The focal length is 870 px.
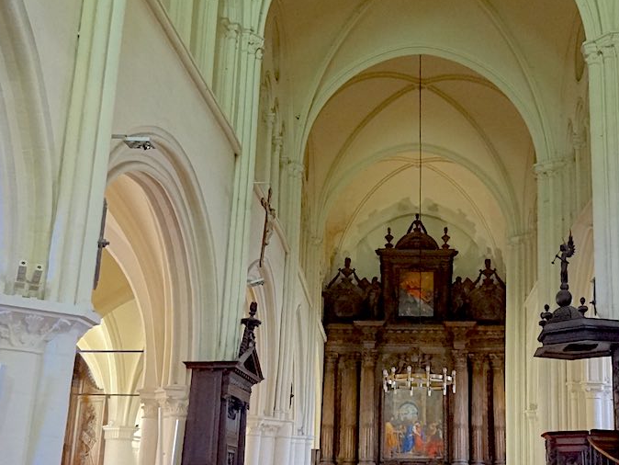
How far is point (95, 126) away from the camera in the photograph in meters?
8.15

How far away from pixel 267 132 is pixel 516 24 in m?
6.34

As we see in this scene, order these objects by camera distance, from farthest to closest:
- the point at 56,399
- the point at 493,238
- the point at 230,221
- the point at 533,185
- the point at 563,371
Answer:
1. the point at 493,238
2. the point at 533,185
3. the point at 563,371
4. the point at 230,221
5. the point at 56,399

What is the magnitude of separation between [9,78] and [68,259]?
1544mm

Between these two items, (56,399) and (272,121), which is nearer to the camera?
(56,399)

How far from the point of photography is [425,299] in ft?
96.6

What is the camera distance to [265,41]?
18600 mm

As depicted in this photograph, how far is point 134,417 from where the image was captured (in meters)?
25.9

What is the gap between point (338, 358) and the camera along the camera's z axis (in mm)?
28954

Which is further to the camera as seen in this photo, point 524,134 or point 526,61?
point 524,134

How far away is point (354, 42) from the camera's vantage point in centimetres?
2052

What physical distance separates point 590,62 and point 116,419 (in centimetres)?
1748

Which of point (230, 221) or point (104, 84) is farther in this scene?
point (230, 221)

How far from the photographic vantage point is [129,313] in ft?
82.9

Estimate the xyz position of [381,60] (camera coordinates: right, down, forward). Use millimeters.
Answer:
(1743, -4119, 20794)

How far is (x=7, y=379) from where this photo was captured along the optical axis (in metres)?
7.03

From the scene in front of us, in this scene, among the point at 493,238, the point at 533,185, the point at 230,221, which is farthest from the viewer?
the point at 493,238

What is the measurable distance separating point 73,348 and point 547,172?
47.0 feet

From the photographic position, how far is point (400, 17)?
67.2ft

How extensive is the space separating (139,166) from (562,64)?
12.3 metres

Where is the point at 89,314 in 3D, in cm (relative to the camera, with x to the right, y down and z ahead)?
(-185, 70, 762)

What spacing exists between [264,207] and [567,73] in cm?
783

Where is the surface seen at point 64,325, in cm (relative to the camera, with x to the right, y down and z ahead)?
(-200, 77, 742)
